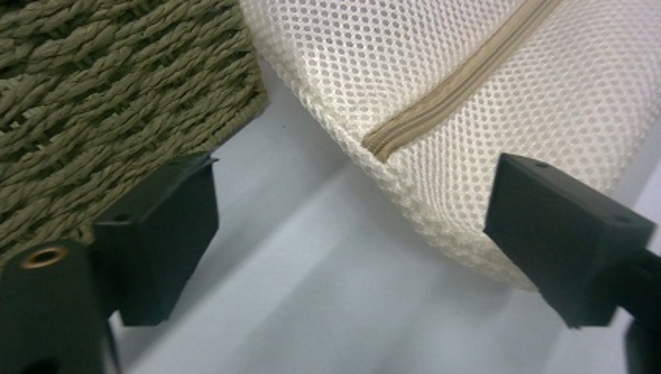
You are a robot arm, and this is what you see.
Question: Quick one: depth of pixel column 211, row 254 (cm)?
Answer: In this image, the depth of pixel column 211, row 254 is roughly 13.5 cm.

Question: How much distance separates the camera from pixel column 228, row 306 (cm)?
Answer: Pixel column 228, row 306 is at a depth of 12.4 cm.

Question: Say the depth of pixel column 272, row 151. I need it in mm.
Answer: Along the camera's viewing axis, pixel column 272, row 151 is 162 mm out.

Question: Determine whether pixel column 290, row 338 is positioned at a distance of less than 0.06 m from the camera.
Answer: no

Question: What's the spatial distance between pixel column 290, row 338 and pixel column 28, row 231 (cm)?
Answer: A string stretched from pixel column 290, row 338 to pixel column 28, row 231 would measure 9.7 cm.

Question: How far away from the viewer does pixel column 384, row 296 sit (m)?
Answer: The camera is separated from pixel column 384, row 296 by 0.122 m.

